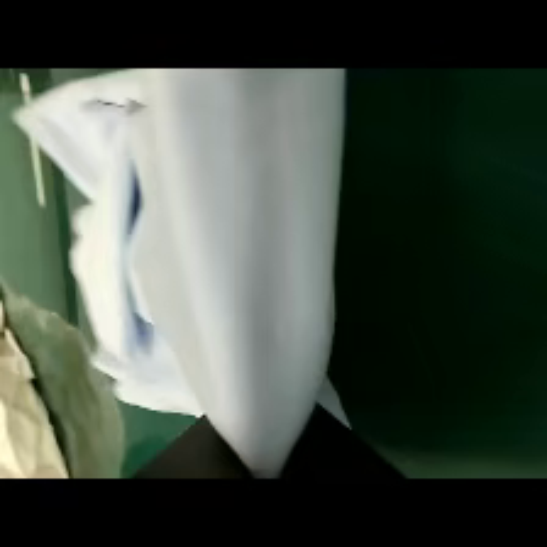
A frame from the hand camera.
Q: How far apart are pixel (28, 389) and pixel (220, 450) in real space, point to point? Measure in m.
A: about 0.522 metres
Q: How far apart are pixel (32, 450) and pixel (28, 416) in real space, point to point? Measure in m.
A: about 0.036 metres
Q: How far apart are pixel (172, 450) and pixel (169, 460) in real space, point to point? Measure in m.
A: about 0.005 metres
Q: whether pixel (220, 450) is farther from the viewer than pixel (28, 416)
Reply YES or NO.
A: NO
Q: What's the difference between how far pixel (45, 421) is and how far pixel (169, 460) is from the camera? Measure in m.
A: about 0.468 metres
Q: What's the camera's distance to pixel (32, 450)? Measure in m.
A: about 0.595 metres
